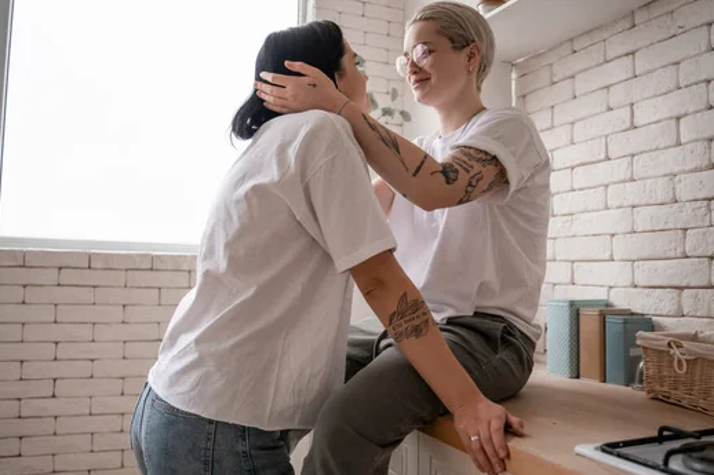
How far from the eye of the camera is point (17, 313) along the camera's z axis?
101 inches

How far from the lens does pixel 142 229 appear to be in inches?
117

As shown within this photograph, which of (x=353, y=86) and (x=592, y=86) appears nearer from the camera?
(x=353, y=86)

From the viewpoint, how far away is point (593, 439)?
113 cm

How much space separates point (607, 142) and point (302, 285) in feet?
4.32

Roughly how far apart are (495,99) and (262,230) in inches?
59.4

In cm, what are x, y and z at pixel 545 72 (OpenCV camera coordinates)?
(69, -61, 230)

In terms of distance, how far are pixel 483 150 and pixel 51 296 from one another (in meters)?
1.99

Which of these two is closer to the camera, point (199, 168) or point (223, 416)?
point (223, 416)

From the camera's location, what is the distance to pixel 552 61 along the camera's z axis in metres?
2.26

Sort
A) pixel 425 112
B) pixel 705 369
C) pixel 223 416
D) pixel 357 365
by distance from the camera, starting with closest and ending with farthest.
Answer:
1. pixel 223 416
2. pixel 705 369
3. pixel 357 365
4. pixel 425 112

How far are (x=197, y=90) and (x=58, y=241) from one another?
0.96m

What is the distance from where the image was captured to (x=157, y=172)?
9.95 ft

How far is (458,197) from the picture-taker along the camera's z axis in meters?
1.37

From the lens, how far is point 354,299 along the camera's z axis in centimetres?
277

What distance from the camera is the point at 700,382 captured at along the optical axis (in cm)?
136

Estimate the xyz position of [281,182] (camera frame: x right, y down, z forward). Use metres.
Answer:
(-0.13, -0.10, 1.11)

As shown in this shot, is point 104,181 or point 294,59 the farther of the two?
point 104,181

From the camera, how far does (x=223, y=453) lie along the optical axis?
1091mm

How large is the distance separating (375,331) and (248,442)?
2.15 ft

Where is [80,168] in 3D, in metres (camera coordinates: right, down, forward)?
(-1.25, -0.31, 2.89)

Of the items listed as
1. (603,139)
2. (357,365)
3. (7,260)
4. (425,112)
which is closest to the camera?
(357,365)

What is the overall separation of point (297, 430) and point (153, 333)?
1708mm
